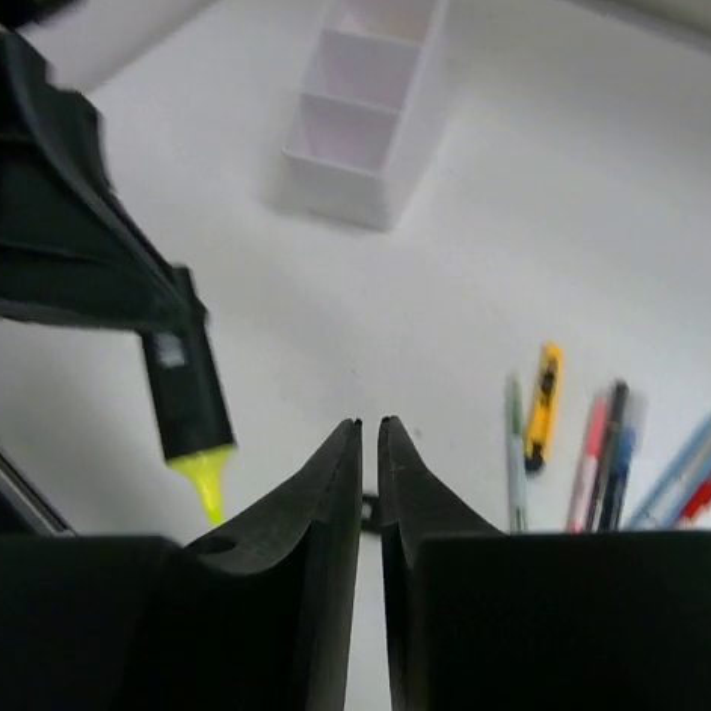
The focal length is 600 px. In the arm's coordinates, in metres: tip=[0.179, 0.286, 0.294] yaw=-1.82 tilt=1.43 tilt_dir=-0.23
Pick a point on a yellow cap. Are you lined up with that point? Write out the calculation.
Yellow cap: at (203, 468)
Going straight down, the gripper lands at: (423, 606)
Gap right in the picture ~ -0.069 m
Gap up in the picture ~ 0.015 m
Picture right, in the arm's axes = (cos(yaw), sin(yaw)) = (cos(-1.82), sin(-1.82)) = (-0.247, -0.969)
Picture up, in the arm's axes = (-sin(yaw), cos(yaw)) = (0.969, -0.247)
Move = gap right * picture right + gap up * picture up = -0.069 * (-0.247, -0.969) + 0.015 * (0.969, -0.247) = (0.032, 0.063) m
New position = tip + move = (0.179, 0.286) + (0.032, 0.063) = (0.211, 0.349) m
Distance to move = sqrt(0.032**2 + 0.063**2) = 0.071 m
Lined up (within 0.02 m)? 0.071 >= 0.02, so no
